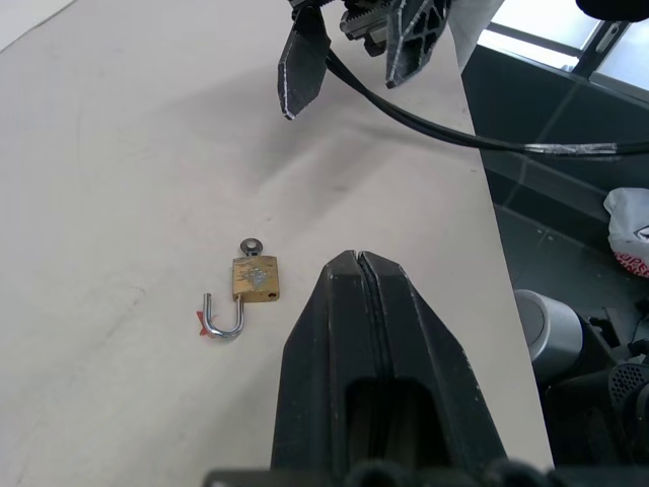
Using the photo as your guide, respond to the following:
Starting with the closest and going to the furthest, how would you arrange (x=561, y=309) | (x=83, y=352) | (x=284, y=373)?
(x=284, y=373) → (x=83, y=352) → (x=561, y=309)

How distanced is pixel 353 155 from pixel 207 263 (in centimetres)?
14.0

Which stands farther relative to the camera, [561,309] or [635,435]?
[561,309]

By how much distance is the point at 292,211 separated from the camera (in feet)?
0.863

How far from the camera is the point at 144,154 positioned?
10.69 inches

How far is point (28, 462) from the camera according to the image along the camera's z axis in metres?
0.156

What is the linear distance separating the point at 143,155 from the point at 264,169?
0.269 feet

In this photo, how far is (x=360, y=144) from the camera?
1.020 feet

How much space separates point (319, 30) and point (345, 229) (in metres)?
0.117

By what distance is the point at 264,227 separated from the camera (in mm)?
251

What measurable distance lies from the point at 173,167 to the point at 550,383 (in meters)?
0.389

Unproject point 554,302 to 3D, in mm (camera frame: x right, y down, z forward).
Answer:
(229, 58, 395)

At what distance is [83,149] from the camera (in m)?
0.266

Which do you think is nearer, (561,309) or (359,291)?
(359,291)

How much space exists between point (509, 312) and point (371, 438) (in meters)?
0.204

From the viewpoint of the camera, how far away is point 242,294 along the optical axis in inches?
8.25

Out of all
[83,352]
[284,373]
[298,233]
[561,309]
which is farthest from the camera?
[561,309]

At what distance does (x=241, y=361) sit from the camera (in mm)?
196

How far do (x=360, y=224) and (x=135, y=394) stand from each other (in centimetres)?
16.0

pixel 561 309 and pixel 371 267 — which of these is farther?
pixel 561 309

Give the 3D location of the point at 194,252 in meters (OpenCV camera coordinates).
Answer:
(-0.075, 0.004, 0.231)

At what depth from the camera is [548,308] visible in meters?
0.385

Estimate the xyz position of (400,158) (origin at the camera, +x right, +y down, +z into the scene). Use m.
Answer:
(0.058, -0.067, 0.308)
